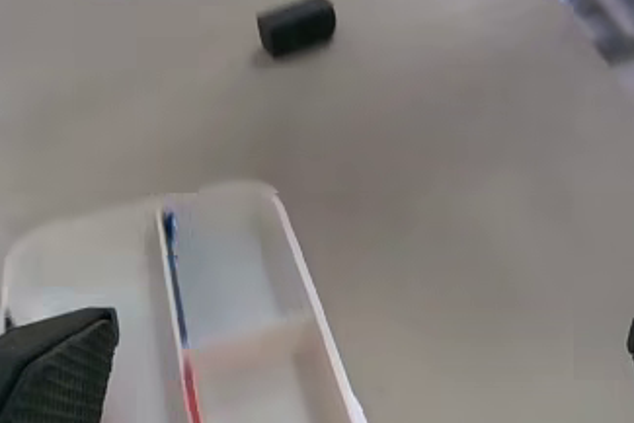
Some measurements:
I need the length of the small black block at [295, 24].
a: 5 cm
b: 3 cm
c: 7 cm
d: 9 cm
b

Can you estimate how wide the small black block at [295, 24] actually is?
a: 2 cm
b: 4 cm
a

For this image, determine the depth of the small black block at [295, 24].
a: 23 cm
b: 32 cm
b

